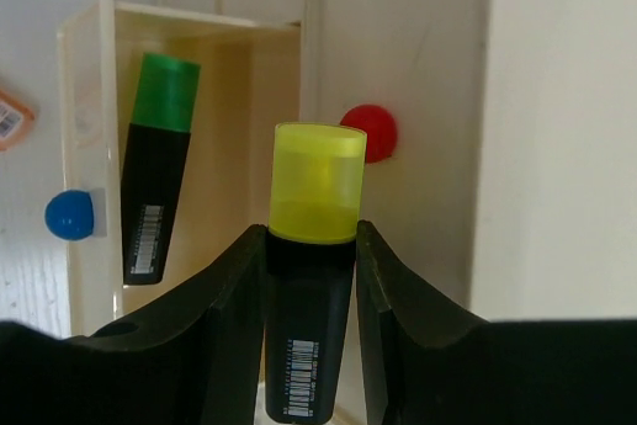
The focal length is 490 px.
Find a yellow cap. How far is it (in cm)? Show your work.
Position in the image: (317, 180)
Edges: (312, 243), (321, 124)
Size in pixels = sqrt((321 - 312)**2 + (243 - 124)**2) = 119 px
Real size ~ 3.3 cm
Depth = focal length * real size / size in pixels = 490 * 3.3 / 119 = 13.6 cm
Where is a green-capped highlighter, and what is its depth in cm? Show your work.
Position in the image: (155, 168)
Edges: (135, 285), (171, 57)
Size in pixels = sqrt((171 - 135)**2 + (285 - 57)**2) = 231 px
Real size ~ 10.0 cm
Depth = focal length * real size / size in pixels = 490 * 10.0 / 231 = 21.2 cm
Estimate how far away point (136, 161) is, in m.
0.200
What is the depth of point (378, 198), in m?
0.161
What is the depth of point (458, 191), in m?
0.136
